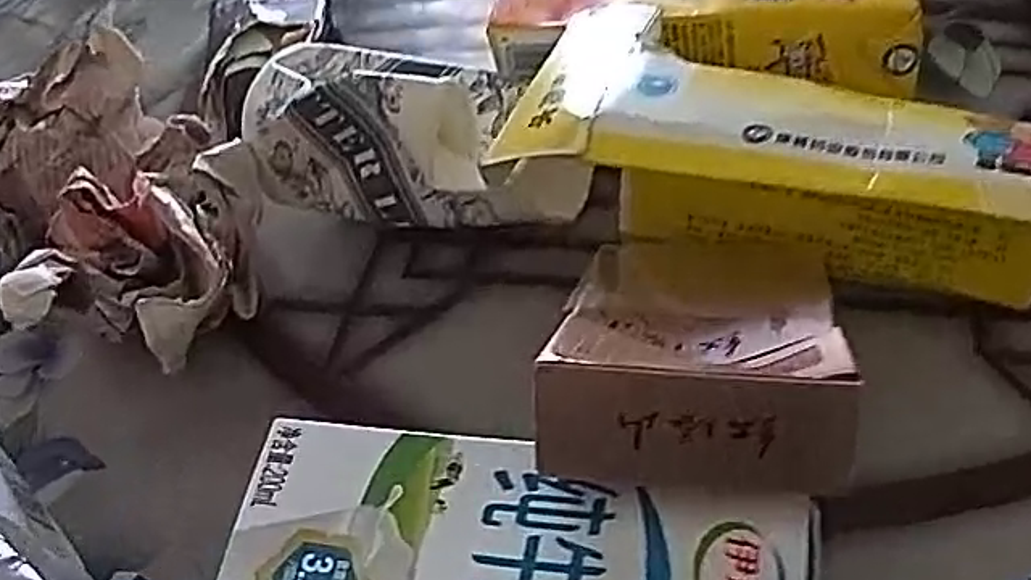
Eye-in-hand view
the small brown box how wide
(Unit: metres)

Around 0.054 m.

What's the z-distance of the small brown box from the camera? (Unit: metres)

Around 0.164 m.

